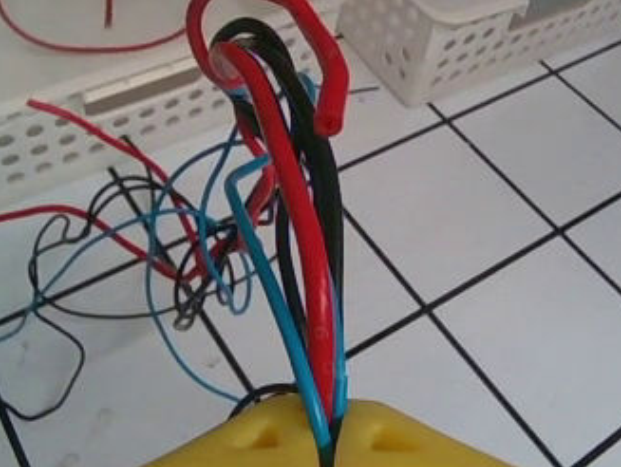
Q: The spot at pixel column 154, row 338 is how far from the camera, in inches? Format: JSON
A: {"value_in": 14.4}
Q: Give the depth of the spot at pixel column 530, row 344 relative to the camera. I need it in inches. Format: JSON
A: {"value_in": 15.1}
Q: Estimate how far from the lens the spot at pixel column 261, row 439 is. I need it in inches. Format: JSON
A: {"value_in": 3.3}
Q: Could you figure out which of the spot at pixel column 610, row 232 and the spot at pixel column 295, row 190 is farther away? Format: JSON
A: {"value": "spot at pixel column 610, row 232"}
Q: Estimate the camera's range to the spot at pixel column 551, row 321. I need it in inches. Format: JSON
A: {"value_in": 15.5}
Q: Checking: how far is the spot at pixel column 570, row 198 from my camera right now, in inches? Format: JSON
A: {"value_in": 17.5}
